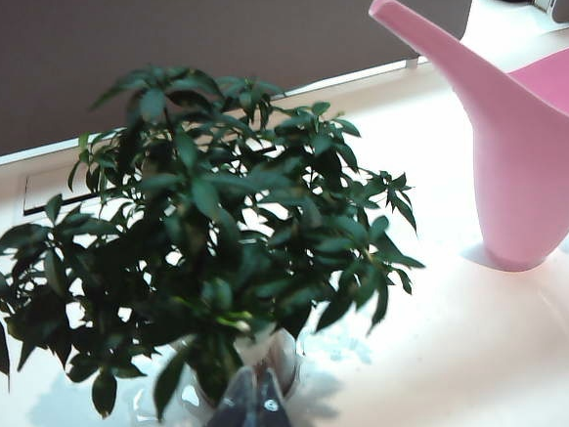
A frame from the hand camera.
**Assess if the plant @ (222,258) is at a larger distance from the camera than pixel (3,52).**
no

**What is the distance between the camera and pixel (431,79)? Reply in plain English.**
32.1 inches, roughly.

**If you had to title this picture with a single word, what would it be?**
Greenery

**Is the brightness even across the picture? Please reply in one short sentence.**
No, the white surface is very bright while the leaves look quite dark.

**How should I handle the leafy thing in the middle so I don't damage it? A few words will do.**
Gently, by its base, not the leaves

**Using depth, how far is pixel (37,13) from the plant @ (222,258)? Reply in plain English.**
I get 22.4 inches.

